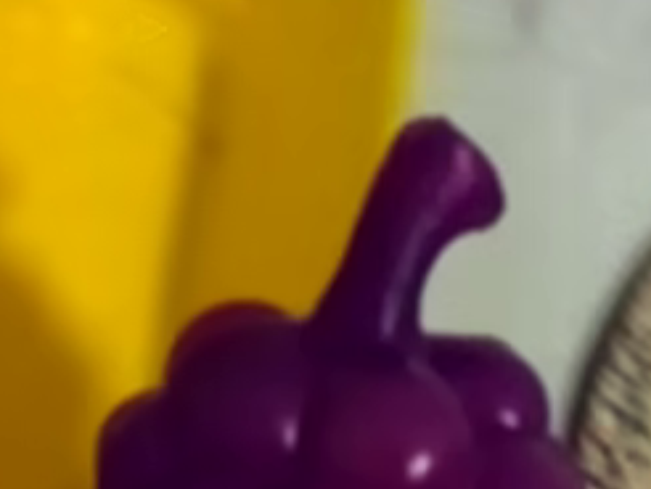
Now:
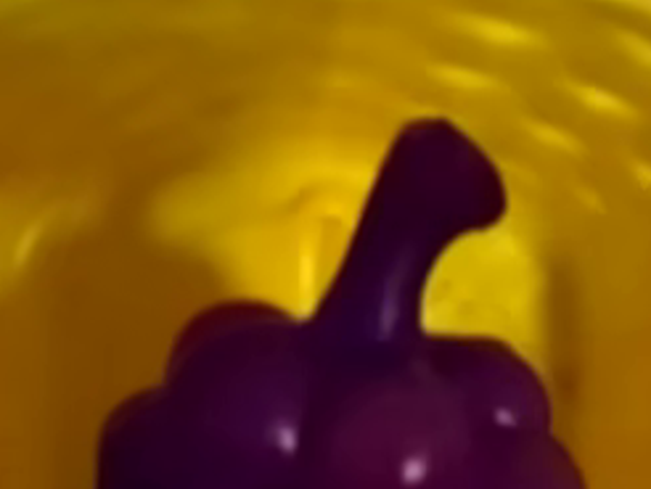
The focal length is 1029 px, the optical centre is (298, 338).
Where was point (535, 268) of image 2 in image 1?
[194, 62]
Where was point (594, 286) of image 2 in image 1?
[235, 74]
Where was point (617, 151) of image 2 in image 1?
out of view
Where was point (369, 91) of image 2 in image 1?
out of view
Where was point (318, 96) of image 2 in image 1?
out of view
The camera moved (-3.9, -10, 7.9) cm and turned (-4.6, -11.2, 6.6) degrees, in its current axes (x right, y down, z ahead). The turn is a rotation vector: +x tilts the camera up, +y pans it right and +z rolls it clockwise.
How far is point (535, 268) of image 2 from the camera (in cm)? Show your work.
In image 1: (194, 62)
Lens distortion: too large to triangulate
Depth ≈ 24.8 cm
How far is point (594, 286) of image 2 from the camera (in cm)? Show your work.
In image 1: (235, 74)
Lens distortion: too large to triangulate
Depth ≈ 23.8 cm
